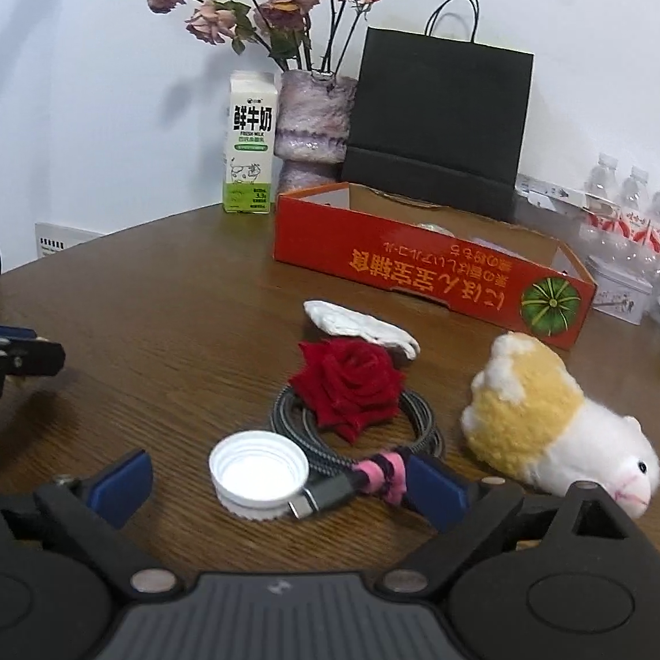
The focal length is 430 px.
object width the white bottle cap at pixel <259, 470>: 4 centimetres.
